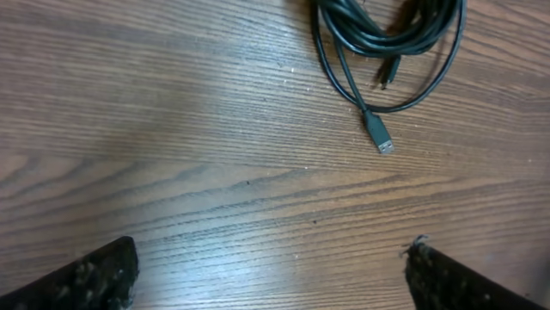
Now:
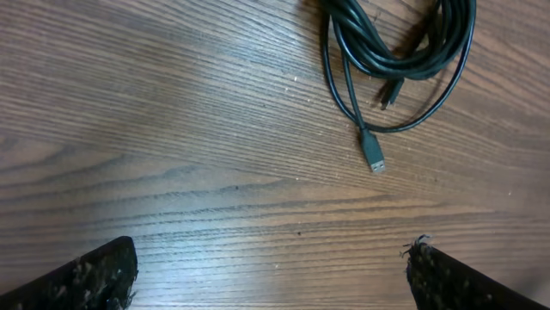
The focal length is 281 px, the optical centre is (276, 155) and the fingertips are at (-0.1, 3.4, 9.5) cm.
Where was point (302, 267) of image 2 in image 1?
[322, 255]
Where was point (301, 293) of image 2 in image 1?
[324, 281]
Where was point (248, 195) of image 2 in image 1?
[260, 188]
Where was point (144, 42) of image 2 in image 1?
[144, 53]
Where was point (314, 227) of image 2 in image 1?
[329, 214]
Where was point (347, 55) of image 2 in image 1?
[338, 40]
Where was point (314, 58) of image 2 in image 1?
[308, 48]
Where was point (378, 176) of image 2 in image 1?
[388, 157]
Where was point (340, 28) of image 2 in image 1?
[329, 14]
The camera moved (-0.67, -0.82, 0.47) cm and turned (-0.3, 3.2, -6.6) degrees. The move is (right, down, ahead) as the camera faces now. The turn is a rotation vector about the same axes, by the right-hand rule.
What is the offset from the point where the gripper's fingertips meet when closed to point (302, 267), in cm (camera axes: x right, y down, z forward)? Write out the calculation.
Match in image 1: (322, 255)
Lens distortion: small
Corrected for the turn = (322, 255) rotated by (0.3, -3.2, 6.6) degrees = (294, 256)
Shift in y = 256 - 267 = -11 px
Pixels from centre = 256 - 155 = 101 px
Depth = (focal length * move down - pixels from centre * move ahead) / shift = (281 * (-0.82) - 101 * 0.47) / (-11) = (-230.42 - 47.47) / (-11) = -277.89 / (-11) = 25.3 cm
Right of the camera = (x - centre x) * depth / focal length = (302 - 276) * 25.3 / 281 = 2.3 cm
Down from the camera = (y - centre y) * depth / focal length = (267 - 155) * 25.3 / 281 = 10.1 cm
From the fingertips = (right, down, depth) - fingertips = (2.3, 10.1, 25.3) - (-0.1, 3.4, 9.5) = (2.4, 6.7, 15.8) cm
Between the fingers? no
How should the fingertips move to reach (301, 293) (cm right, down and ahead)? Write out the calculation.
Match in image 1: (324, 281)
Lens distortion: small
Corrected for the turn = (324, 281) rotated by (0.3, -3.2, 6.6) degrees = (293, 282)
Shift in y = 282 - 293 = -11 px
Pixels from centre = 282 - 155 = 127 px
Depth = (focal length * move down - pixels from centre * move ahead) / shift = (281 * (-0.82) - 127 * 0.47) / (-11) = (-230.42 - 59.69) / (-11) = -290.11 / (-11) = 26.4 cm
Right of the camera = (x - centre x) * depth / focal length = (301 - 276) * 26.4 / 281 = 2.3 cm
Down from the camera = (y - centre y) * depth / focal length = (293 - 155) * 26.4 / 281 = 13.0 cm
From the fingertips = (right, down, depth) - fingertips = (2.3, 13.0, 26.4) - (-0.1, 3.4, 9.5) = (2.4, 9.6, 16.9) cm
Between the fingers? no
